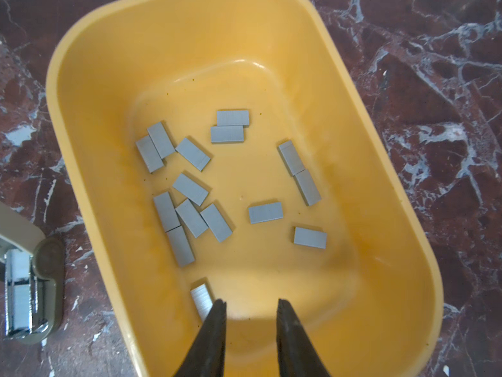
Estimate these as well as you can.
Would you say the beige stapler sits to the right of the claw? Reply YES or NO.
NO
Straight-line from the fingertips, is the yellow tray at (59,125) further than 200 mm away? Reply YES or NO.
NO
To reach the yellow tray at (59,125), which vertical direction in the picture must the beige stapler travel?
up
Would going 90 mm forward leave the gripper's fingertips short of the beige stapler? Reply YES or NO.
NO
